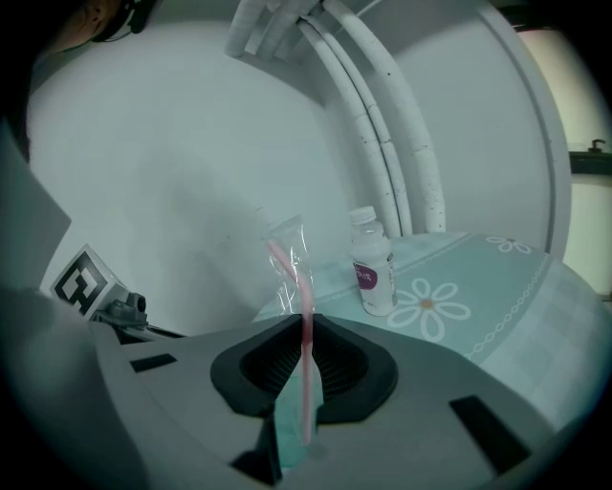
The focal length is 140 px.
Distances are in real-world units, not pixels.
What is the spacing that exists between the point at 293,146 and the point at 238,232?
48.8 cm

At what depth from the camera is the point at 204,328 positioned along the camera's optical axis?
445 mm

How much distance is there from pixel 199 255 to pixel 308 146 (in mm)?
717

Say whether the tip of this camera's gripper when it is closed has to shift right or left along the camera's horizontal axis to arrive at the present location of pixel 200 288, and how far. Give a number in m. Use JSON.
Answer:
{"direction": "left", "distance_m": 0.382}

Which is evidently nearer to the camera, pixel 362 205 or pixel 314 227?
pixel 314 227

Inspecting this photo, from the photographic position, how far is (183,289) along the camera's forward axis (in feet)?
1.36

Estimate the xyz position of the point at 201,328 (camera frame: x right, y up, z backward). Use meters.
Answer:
(-0.408, -0.329, -0.439)

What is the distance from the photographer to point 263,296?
0.58m

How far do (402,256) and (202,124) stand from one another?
2.896 ft

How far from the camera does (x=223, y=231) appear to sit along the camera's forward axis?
1.622 feet

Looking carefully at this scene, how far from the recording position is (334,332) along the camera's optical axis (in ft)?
0.25

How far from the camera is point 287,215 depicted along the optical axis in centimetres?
63.2

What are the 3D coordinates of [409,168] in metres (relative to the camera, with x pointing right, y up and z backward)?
(0.380, 0.276, -0.436)

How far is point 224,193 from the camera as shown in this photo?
1.610ft

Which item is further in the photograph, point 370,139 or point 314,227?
point 314,227

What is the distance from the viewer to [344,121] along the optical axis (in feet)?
2.23

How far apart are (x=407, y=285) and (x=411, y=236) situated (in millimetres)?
282

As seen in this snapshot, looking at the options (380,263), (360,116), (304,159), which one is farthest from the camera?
(304,159)

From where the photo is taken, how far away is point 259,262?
22.38 inches

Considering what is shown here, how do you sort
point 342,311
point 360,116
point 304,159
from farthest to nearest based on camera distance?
point 304,159, point 360,116, point 342,311

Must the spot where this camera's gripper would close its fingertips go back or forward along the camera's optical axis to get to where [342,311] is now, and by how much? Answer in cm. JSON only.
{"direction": "forward", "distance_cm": 17.9}

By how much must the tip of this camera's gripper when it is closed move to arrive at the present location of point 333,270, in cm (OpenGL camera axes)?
(9.3, -3.5, -36.2)

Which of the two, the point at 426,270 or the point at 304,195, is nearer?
the point at 426,270

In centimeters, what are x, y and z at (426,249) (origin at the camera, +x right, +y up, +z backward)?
(35.8, -1.7, -36.1)

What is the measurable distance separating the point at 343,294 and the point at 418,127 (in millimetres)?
579

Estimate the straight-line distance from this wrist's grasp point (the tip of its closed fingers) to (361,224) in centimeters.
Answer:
15.7

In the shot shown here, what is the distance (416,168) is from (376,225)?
0.42 meters
